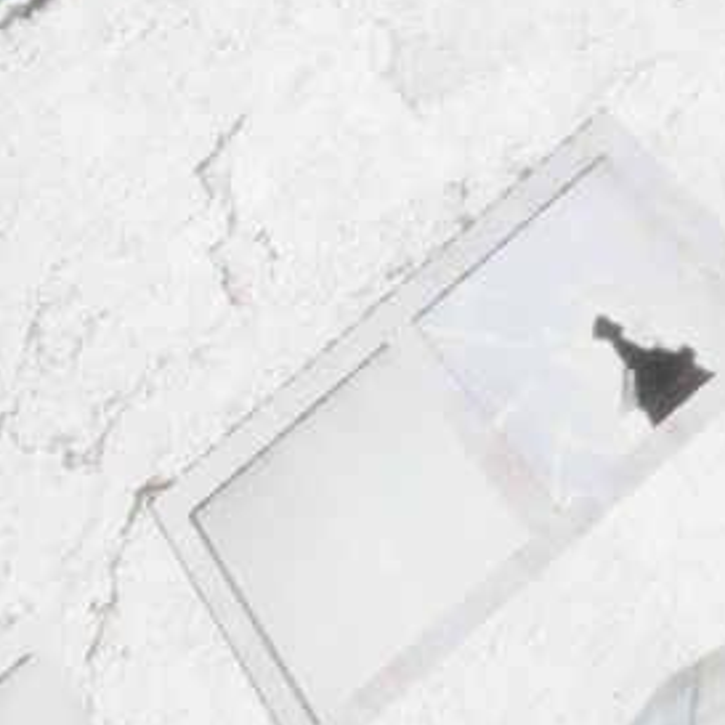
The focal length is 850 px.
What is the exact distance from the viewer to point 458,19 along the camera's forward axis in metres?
3.88

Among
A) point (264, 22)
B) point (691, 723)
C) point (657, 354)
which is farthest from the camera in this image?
point (657, 354)

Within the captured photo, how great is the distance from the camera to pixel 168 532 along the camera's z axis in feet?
13.8

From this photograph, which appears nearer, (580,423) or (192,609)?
(192,609)

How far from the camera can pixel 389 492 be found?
16156 mm

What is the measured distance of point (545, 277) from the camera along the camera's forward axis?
11.5m

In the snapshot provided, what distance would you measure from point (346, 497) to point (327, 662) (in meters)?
10.2

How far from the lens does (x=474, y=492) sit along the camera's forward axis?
2219cm

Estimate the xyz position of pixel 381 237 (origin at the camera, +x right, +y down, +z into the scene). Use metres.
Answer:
(0.10, -0.58, 3.92)

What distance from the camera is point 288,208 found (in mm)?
4122

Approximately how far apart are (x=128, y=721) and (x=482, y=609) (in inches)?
61.7

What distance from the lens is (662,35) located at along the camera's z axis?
348 centimetres

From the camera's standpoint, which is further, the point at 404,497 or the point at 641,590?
the point at 404,497

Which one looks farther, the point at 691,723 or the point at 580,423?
the point at 580,423

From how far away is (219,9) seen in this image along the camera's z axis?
14.5ft

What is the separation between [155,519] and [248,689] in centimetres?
83

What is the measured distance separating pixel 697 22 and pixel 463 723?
3074 mm

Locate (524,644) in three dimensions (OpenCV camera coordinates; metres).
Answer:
(0.66, 1.08, 3.49)

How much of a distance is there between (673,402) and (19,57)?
18.4 meters

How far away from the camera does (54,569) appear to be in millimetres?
4359

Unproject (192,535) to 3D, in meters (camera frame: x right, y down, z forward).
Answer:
(-0.68, 0.71, 4.15)

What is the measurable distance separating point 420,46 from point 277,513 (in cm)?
957

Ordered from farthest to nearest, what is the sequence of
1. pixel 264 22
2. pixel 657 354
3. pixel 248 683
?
pixel 657 354 → pixel 264 22 → pixel 248 683
